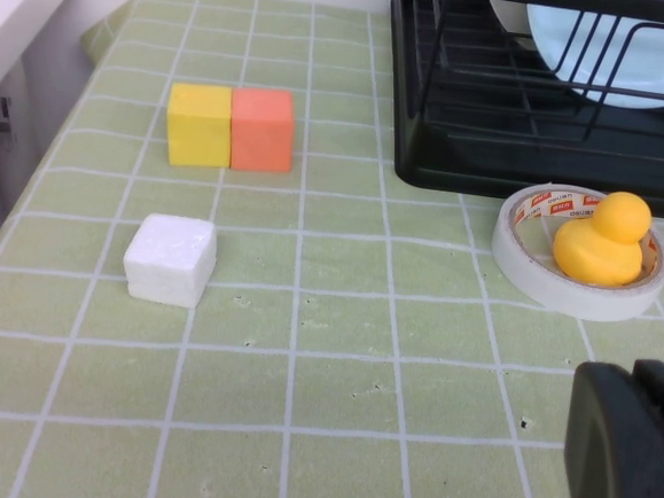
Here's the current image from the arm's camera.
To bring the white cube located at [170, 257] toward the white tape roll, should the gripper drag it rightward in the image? yes
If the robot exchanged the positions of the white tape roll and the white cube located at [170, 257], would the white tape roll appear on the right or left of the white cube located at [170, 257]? left
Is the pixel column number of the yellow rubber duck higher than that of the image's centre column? yes
